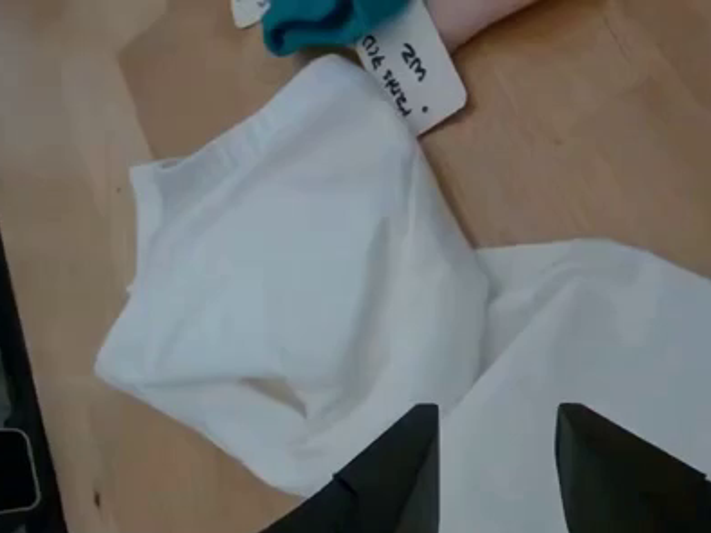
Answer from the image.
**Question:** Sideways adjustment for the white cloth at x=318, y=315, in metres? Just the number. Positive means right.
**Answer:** -0.055

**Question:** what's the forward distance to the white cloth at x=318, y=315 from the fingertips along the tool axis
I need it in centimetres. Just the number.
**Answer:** 10.3

